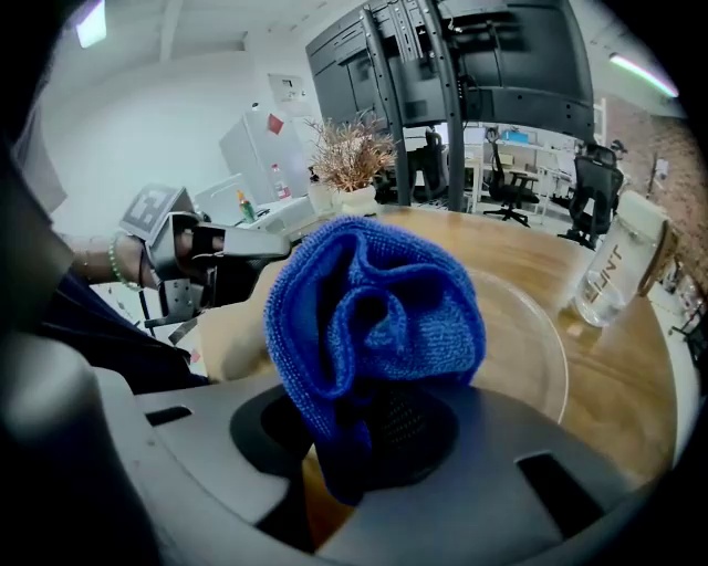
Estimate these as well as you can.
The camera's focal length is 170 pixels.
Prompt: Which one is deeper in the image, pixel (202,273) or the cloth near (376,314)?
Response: pixel (202,273)

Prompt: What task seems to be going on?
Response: Someone seems to be handling a blue cloth at a table, perhaps to wipe or fold it.

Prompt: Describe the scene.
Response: A gripper holds a crumpled blue cloth above a round wooden table, with a second gripper device worn on a hand at the left. A clear bottle with a light lid stands on the table at the right. Behind it are dried plants, a large dark screen or panel on a stand, and office chairs.

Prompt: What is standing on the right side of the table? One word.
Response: Bottle

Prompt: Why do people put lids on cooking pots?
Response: To keep heat in

